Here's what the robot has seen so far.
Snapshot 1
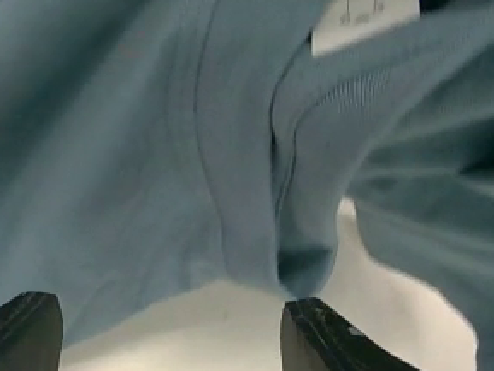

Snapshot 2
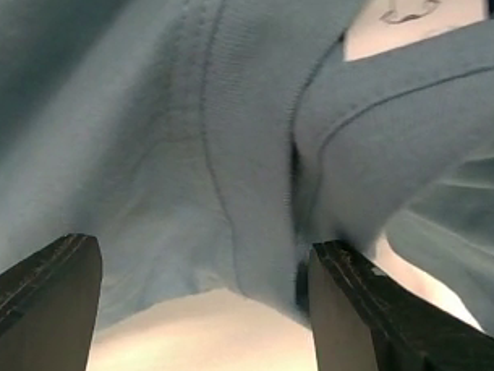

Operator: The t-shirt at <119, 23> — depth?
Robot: 5 inches or so.
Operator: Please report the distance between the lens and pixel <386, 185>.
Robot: It's about 5 inches away.
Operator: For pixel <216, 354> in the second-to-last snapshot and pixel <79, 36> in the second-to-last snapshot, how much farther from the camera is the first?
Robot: Roughly 7 inches.
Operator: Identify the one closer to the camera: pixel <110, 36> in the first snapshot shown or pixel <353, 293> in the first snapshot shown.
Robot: Pixel <110, 36> in the first snapshot shown is nearer the lens.
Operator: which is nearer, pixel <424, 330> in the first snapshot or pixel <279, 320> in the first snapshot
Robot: Going with pixel <279, 320> in the first snapshot.
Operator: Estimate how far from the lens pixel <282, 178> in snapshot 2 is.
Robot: Around 5 inches.
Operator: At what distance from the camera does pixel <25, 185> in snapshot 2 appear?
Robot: I'd estimate 6 inches.
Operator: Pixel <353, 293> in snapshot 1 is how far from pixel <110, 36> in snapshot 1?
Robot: I get 11 inches.
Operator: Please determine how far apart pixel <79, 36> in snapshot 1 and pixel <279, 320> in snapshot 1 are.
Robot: approx 9 inches
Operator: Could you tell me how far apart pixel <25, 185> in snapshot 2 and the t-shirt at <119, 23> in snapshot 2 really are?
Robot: Best guess: 2 inches.
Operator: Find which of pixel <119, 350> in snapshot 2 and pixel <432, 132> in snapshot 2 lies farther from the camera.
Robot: Pixel <119, 350> in snapshot 2 sits farther back.
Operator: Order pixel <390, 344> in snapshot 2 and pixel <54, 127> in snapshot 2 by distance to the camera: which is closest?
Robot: Pixel <390, 344> in snapshot 2 is nearer.
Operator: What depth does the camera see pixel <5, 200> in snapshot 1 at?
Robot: 8 inches or so.
